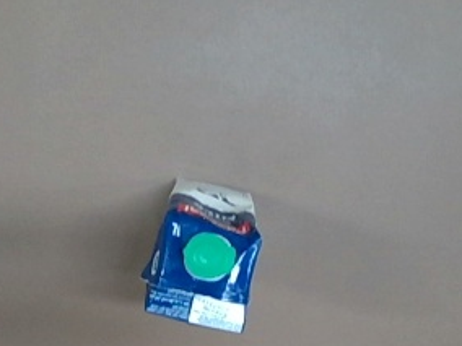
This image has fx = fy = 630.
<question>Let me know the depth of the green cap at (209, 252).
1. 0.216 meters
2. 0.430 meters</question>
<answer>2.</answer>
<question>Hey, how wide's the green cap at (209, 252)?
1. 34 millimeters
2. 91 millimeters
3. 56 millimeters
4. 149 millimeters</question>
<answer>1.</answer>
